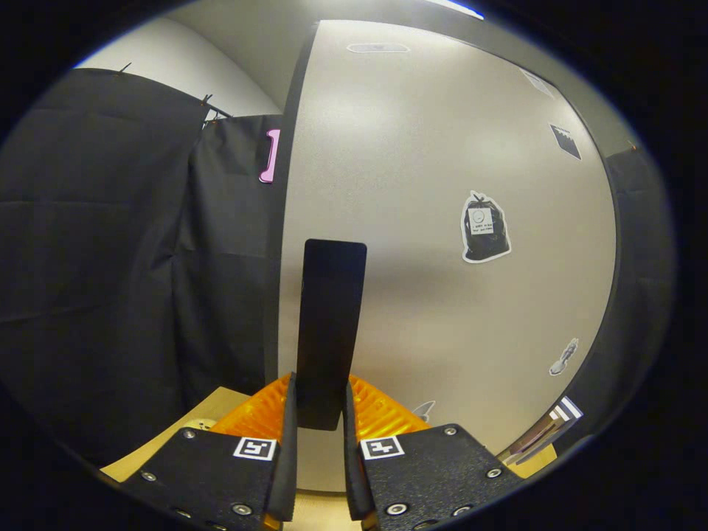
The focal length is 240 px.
In camera coordinates, the spot at [187, 324] has a depth of 0.752 meters.
Measured in 3D, the distance from the spot at [513, 289] to the spot at [476, 188] is 0.083 meters.
The spot at [513, 289] appears at a camera distance of 0.146 meters.
The distance from the camera to the spot at [194, 246] minus the distance to the spot at [434, 310] comes out to 0.654 meters.
The spot at [239, 378] lies at roughly 0.763 meters from the camera.
